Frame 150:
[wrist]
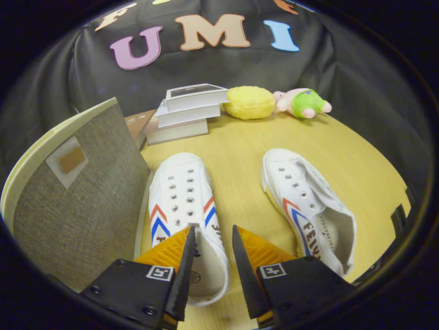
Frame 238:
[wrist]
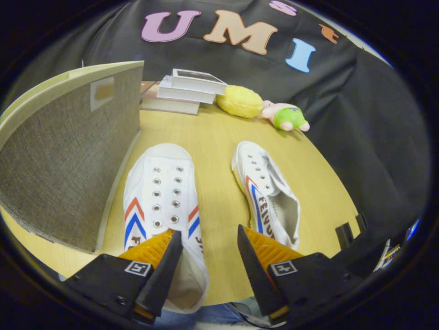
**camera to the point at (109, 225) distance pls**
13.7cm.

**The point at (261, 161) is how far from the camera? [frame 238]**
24.9cm.

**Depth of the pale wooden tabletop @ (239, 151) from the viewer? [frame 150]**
30.8cm.

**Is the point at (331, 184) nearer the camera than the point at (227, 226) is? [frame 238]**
No.

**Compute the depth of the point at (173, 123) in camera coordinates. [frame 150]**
33.6cm.

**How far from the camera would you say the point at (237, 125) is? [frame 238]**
42.0cm.

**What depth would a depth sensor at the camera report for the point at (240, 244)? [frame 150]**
10.2cm.

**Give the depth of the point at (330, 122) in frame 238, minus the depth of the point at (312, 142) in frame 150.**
47.4cm.

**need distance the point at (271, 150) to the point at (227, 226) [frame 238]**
27.7cm.

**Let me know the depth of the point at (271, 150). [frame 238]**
39.4cm.

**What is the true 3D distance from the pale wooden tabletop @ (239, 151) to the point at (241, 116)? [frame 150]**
14.9cm.

